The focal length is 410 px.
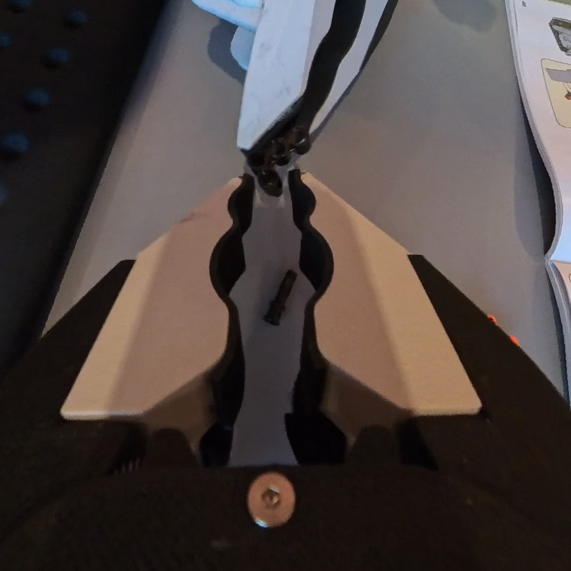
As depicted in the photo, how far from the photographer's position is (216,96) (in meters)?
0.187

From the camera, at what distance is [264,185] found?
13.8 cm

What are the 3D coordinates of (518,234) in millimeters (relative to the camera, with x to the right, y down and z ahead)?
(119, -29, 210)

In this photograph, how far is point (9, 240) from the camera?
0.466ft

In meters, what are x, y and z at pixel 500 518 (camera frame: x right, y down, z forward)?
(0.025, 0.026, 0.055)

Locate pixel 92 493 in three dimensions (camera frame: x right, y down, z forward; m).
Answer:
(-0.024, 0.024, 0.056)

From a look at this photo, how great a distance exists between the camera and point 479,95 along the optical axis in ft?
0.723

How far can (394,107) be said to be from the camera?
8.16 inches

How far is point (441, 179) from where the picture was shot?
206 millimetres

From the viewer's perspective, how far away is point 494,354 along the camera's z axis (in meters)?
0.077

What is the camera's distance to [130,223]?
0.560 ft

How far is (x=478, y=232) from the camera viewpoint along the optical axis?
20.5cm
